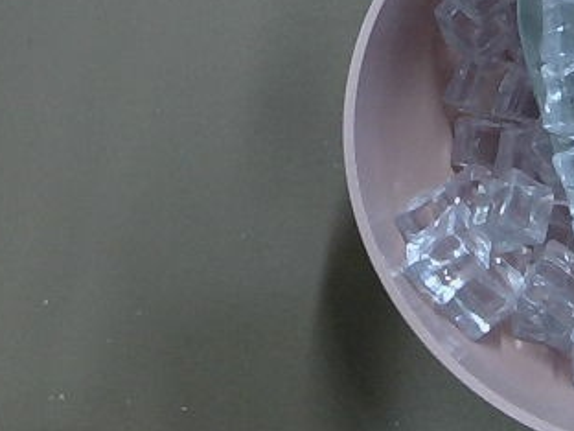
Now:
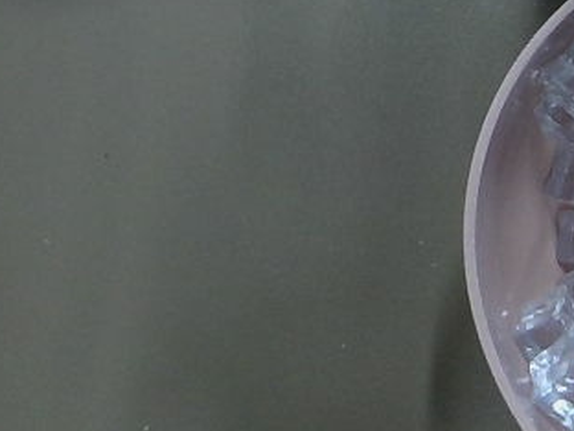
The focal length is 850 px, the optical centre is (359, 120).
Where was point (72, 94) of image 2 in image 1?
out of view
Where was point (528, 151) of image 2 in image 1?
[428, 53]
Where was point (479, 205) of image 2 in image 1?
[363, 78]
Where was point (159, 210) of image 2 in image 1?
[76, 96]
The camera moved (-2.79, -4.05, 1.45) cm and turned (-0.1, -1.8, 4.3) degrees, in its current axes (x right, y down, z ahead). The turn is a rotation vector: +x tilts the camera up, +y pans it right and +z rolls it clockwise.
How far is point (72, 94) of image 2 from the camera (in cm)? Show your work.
In image 1: out of view, so can't triangulate
Depth by eye ≈ 37.3 cm
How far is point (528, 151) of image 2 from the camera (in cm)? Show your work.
In image 1: (428, 53)
Lens distortion: small
Corrected for the turn = (428, 53) rotated by (0.1, 1.8, -4.3) degrees = (450, 45)
Shift in y = 45 - 151 = -106 px
Pixels from centre = 45 - 120 = -75 px
Depth = (focal length × move down - pixels from centre × move ahead) / shift = (850 × (-4.05) - (-75) × 1.45) / (-106) = (-3442.5 - (-108.75)) / (-106) = -3333.75 / (-106) = 31.5 cm
